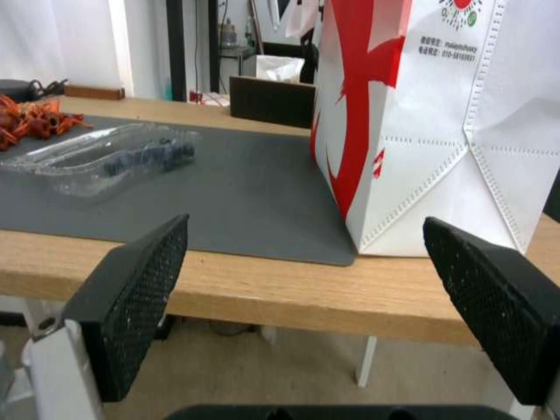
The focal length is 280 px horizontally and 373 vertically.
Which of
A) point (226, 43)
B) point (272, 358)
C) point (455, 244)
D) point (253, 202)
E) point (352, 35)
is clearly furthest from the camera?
point (226, 43)

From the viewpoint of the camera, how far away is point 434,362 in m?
1.216

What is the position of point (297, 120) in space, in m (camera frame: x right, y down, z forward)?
(0.040, -0.176, 0.720)

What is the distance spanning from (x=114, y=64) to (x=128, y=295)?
0.892 meters

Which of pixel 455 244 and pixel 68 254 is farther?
pixel 68 254

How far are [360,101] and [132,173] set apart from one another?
1.078 ft

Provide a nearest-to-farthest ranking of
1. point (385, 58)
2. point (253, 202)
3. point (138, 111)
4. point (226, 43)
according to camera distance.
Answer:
1. point (385, 58)
2. point (253, 202)
3. point (138, 111)
4. point (226, 43)

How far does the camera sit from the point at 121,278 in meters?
0.078

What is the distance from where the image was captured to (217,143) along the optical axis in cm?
56.3

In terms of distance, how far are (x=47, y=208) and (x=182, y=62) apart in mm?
751

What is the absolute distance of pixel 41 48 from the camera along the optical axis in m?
0.808

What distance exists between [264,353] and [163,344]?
1.366ft

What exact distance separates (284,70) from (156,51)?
20.54 inches

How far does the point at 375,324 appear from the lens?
24.7cm

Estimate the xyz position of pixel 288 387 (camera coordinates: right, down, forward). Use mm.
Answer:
(26, 492, 1059)

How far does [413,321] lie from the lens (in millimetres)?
245

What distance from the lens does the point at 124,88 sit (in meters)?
0.842

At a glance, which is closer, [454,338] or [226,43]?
[454,338]

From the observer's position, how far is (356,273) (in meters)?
0.282

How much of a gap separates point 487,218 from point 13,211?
0.527 meters

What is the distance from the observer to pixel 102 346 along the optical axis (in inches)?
2.62

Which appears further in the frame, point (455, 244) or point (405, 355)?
point (405, 355)

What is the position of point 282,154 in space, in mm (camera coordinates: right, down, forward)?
(2, -82, 539)
